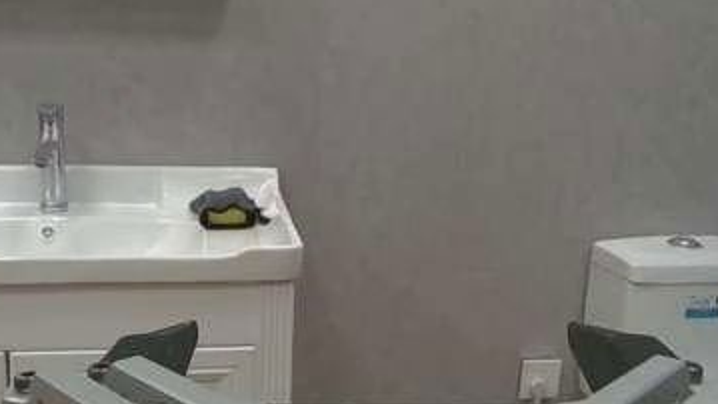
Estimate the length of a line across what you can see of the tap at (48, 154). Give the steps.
Physical size: about 19.0 cm
Opposite edges: (46, 104), (51, 210)
Size in pixels = sqrt((51 - 46)^2 + (210 - 104)^2) = 106 px
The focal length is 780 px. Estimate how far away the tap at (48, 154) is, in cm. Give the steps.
Distance = focal length * physical size / size in pixels = 780 * 19.0 / 106 = 139.8 cm
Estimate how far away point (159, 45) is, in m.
1.45
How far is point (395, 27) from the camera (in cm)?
152.7
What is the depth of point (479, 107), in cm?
158.5
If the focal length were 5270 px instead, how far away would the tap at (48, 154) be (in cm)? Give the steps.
Distance = focal length * physical size / size in pixels = 5270 * 19.0 / 106 = 944.6 cm
